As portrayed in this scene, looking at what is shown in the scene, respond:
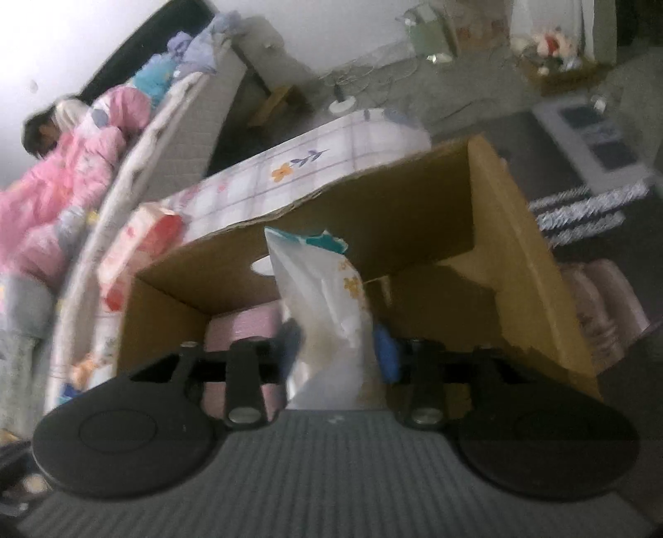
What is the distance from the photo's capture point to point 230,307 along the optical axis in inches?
10.80

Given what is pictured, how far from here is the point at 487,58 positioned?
1.057 meters

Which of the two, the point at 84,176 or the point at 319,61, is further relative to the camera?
the point at 319,61

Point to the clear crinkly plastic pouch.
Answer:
(327, 315)

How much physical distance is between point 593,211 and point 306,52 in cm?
161.6

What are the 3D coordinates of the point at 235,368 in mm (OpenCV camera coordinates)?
(-27, 30, 74)

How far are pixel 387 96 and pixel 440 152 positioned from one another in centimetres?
120.9

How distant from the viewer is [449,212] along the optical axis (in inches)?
7.47

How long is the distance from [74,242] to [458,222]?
0.878 metres

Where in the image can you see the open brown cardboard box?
(518,232)

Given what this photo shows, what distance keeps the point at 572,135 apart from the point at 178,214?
23.69 inches

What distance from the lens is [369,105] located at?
1.196 m

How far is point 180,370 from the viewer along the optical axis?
69mm

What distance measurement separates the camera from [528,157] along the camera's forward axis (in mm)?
308

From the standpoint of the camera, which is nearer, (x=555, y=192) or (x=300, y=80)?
(x=555, y=192)

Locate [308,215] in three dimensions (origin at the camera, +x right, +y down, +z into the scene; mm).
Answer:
(-19, -24, 190)

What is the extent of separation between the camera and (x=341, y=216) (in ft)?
0.627

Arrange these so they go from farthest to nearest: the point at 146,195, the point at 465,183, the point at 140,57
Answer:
the point at 140,57 > the point at 146,195 > the point at 465,183

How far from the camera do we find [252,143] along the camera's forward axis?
1.273 m
